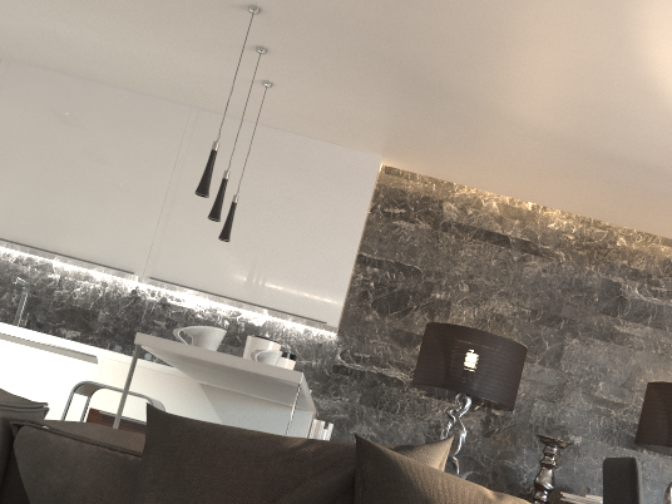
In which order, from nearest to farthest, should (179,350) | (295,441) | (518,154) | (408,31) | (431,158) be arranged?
(295,441) → (179,350) → (408,31) → (518,154) → (431,158)

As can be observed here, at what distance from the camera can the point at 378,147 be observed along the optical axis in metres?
6.27

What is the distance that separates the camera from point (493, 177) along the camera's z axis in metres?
6.25

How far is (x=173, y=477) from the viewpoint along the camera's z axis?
158 cm

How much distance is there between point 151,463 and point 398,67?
3.61 metres

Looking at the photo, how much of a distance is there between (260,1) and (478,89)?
1.05 m

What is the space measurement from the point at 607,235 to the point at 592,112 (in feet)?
6.36

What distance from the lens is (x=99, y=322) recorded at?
21.5ft

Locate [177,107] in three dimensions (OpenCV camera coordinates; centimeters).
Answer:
(-91, -83, 648)

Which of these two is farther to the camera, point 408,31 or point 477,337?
point 477,337

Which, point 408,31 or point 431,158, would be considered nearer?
point 408,31

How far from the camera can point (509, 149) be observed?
5703 millimetres

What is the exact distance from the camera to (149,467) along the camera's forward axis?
1.61m

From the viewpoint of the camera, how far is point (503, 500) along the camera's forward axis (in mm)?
1503

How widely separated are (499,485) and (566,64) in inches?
113

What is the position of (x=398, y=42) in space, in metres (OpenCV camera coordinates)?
(0.27, -0.88, 4.72)

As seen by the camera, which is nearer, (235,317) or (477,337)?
(477,337)

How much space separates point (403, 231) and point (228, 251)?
1094mm

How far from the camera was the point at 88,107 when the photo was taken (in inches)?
255

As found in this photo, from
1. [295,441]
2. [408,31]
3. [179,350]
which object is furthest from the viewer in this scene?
[408,31]

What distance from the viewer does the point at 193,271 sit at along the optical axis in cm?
629

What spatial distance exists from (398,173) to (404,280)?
2.16ft

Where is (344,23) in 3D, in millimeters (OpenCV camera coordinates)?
(37, -954, 4681)
